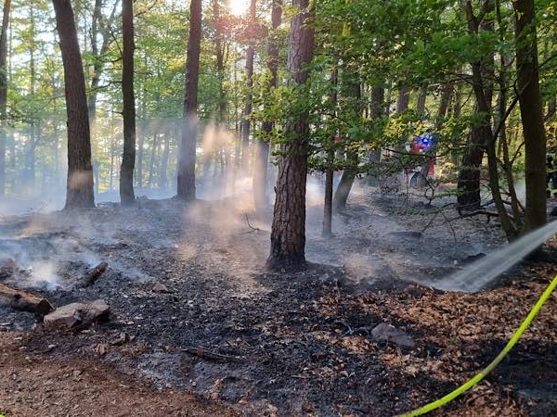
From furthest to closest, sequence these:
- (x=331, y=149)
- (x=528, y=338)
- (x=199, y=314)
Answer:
(x=331, y=149), (x=199, y=314), (x=528, y=338)

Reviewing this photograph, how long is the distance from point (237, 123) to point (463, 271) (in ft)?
84.3

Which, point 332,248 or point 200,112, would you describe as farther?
point 200,112

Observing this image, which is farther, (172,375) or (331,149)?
(331,149)

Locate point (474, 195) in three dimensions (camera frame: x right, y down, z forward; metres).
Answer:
(4.41, -0.30, 9.09)

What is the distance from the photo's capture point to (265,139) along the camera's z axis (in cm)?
561

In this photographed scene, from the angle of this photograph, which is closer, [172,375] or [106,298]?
[172,375]

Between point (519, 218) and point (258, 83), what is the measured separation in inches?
177

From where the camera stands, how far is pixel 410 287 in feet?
17.3

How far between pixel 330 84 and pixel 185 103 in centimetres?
859

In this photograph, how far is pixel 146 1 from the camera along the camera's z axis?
17082 mm

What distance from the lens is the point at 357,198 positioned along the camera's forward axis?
47.8 feet

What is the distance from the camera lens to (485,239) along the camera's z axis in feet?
26.9

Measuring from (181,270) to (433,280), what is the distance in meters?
3.83

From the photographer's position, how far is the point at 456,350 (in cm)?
375

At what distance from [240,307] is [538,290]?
12.2 ft

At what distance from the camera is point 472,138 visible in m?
8.87

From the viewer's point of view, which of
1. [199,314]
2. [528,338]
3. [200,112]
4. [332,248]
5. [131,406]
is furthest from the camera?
[200,112]

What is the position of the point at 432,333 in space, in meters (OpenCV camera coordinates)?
(1.56, 1.27, 4.11)

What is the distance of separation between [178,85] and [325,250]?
51.7ft

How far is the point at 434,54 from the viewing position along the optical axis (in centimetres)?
366

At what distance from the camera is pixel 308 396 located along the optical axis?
317cm

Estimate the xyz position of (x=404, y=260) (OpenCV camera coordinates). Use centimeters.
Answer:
(220, 92, 710)
